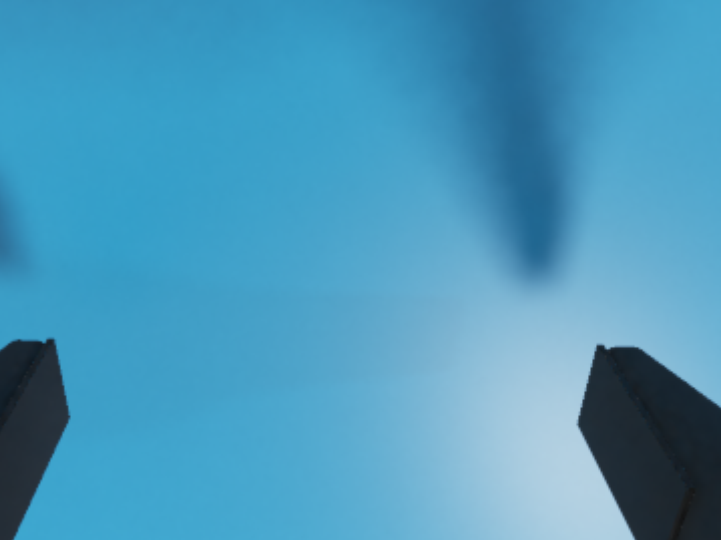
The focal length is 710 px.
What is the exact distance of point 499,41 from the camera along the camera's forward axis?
106 mm

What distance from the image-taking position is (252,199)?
4.56 inches

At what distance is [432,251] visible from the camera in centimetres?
12.2

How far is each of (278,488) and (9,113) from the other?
89mm

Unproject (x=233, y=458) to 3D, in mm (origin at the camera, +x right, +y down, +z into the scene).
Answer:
(-26, 39, 143)

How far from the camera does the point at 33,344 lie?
0.343 feet

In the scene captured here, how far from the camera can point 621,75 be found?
110mm

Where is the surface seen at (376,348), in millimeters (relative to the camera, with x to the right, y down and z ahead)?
(3, 14, 131)

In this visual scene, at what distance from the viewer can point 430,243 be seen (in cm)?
12.1

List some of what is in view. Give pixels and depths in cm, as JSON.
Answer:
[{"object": "tray", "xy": [306, 251], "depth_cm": 12.1}]

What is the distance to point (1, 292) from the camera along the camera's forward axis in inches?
4.79

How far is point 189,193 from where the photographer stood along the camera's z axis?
0.115m
